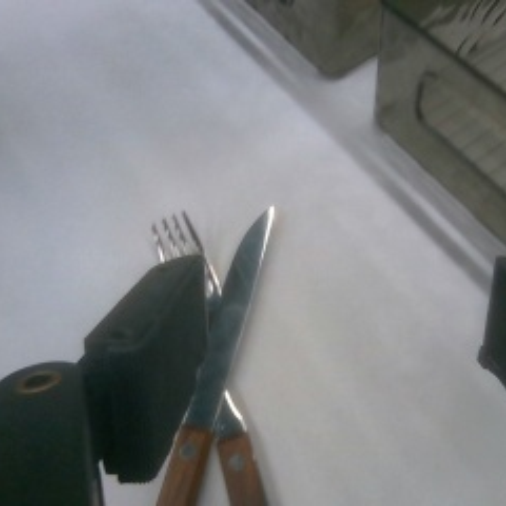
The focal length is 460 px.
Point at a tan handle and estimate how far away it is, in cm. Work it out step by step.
Pixel: (235, 448)
Edges: (223, 476), (256, 468)
Size in pixels = sqrt((256 - 223)**2 + (476 - 468)**2) = 34 px
Actual size ~ 1.3 cm
Distance = focal length * actual size / size in pixels = 460 * 1.3 / 34 = 17.6 cm
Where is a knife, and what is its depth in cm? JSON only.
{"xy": [186, 466], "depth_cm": 18.1}
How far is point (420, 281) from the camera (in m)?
0.219
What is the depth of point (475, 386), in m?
0.197
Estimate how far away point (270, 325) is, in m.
0.214
